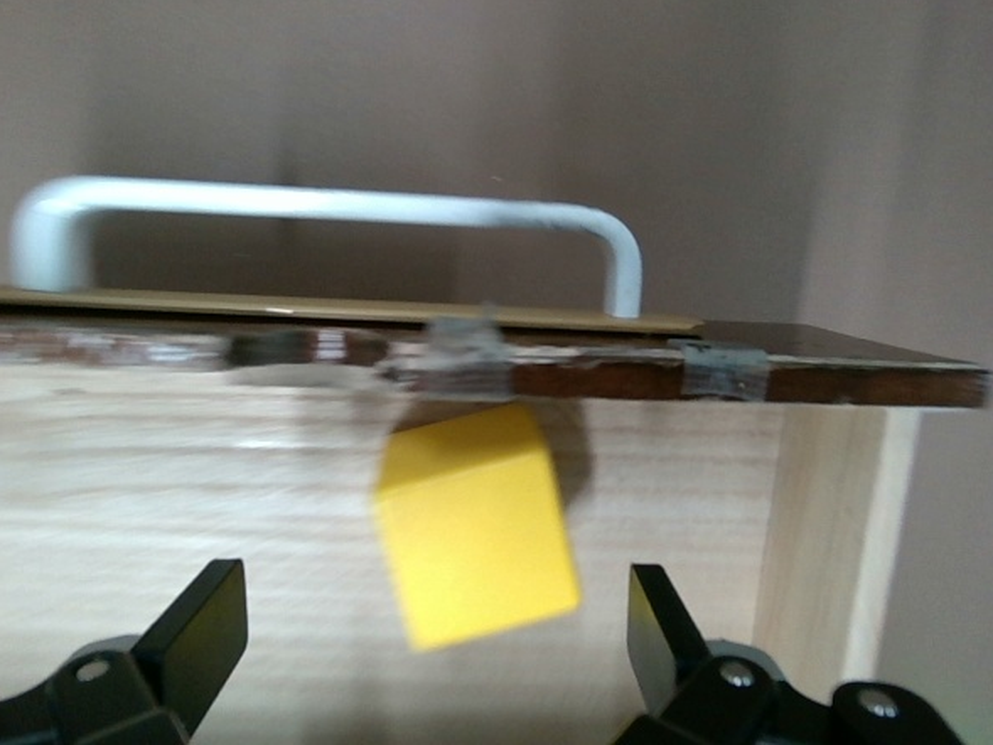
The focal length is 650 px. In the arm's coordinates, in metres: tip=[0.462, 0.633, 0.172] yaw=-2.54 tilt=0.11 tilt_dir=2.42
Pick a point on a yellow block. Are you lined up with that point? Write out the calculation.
Yellow block: pixel (472, 521)
Going straight down, the gripper lands at: (445, 530)
Error right in the picture ≈ 0.008 m
Error up in the picture ≈ 0.003 m
Picture right, in the arm's axes = (cos(yaw), sin(yaw)) = (cos(-2.54), sin(-2.54)) = (-0.824, -0.566)
Picture up, in the arm's axes = (-sin(yaw), cos(yaw)) = (0.566, -0.824)
Move = error right * picture right + error up * picture up = 0.008 * (-0.824, -0.566) + 0.003 * (0.566, -0.824) = (-0.005, -0.007) m
New position = tip + move = (0.462, 0.633) + (-0.005, -0.007) = (0.457, 0.626) m
Length of the move = sqrt((-0.005)^2 + (-0.007)^2) = 0.009 m
Lined up (within 0.02 m)? 0.009 < 0.02, so yes
